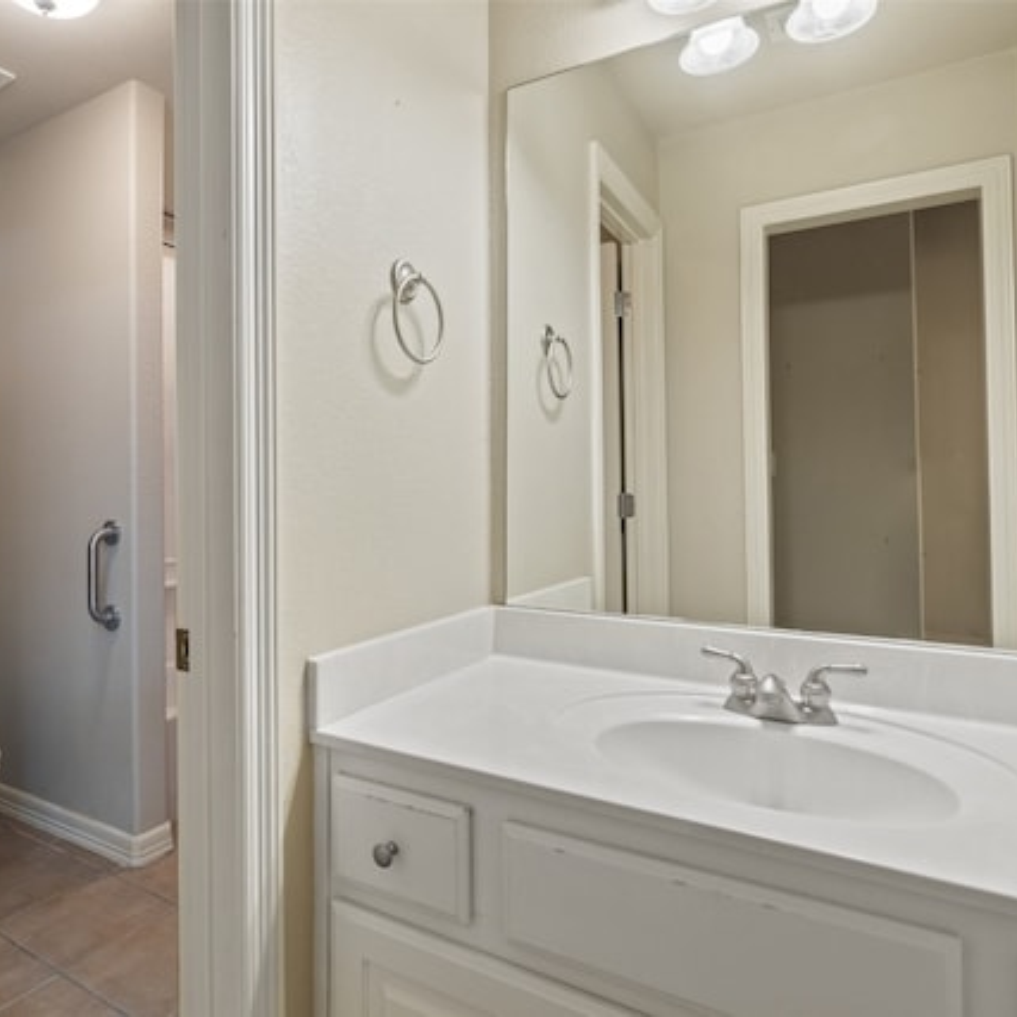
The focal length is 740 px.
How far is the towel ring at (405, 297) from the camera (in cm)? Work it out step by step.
Endpoints: (410, 262), (415, 365)
Physical size: about 17.4 cm
Apparent size = sqrt((415 - 410)^2 + (365 - 262)^2) = 103 px
Distance = focal length * physical size / apparent size = 740 * 17.4 / 103 = 125.0 cm
